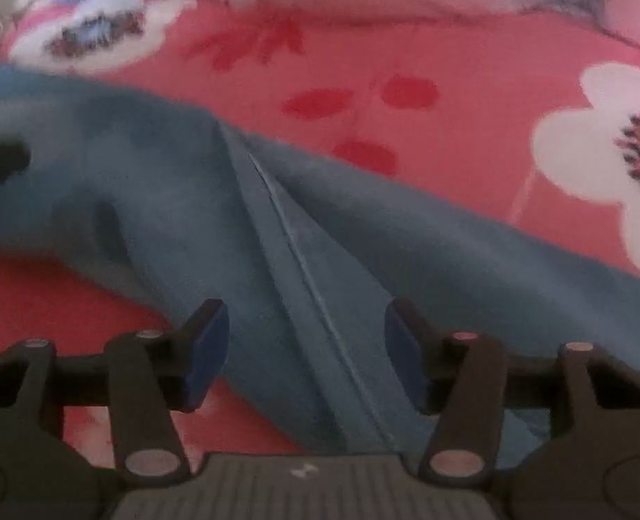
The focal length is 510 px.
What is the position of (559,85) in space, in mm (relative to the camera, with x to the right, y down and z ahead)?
(193, -134, 364)

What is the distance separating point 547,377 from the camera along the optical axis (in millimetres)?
88

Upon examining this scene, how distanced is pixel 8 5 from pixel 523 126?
725 mm

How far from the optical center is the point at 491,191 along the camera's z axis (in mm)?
303

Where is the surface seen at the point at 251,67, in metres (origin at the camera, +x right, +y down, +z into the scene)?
(-0.060, -0.168, 0.428)

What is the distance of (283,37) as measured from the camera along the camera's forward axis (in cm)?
45.4

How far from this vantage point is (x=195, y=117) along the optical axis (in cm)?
34.1

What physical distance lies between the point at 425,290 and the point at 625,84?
0.900 ft

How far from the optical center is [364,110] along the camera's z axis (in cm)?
36.8

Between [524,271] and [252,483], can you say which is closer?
[252,483]

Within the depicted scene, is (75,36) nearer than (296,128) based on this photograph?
No

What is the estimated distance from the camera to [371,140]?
345mm

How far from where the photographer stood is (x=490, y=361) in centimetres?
8.7

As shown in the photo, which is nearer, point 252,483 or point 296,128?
point 252,483

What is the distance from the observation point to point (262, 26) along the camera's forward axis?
18.65 inches

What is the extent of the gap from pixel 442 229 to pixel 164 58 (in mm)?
338

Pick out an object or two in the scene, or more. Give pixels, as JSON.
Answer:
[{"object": "rumpled blue denim garment", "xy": [281, 237]}]

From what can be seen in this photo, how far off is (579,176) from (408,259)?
138mm
